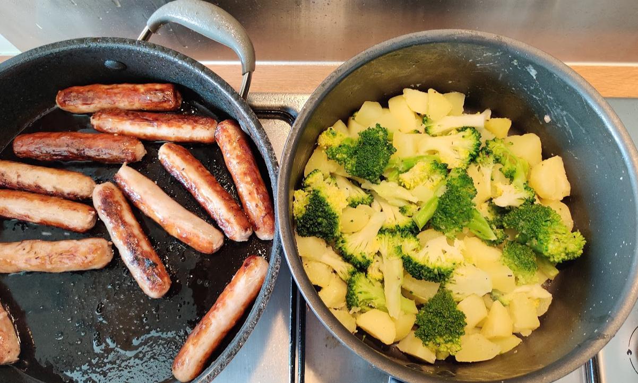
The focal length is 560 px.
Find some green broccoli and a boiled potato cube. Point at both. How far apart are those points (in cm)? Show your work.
Green broccoli: pixel (391, 269), depth ≈ 38.5 cm
Boiled potato cube: pixel (550, 179), depth ≈ 40.3 cm
Offset across the image ≈ 13.3 cm
Depth offset = 40.3 - 38.5 = 1.8 cm
Total distance = √(offset across the image² + depth offset²) = √(13.3² + 1.8²) = 13.4 cm
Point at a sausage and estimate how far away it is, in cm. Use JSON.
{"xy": [78, 147], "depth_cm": 45.5}
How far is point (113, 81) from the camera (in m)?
0.484
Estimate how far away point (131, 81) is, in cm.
48.5
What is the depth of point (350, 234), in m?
0.400
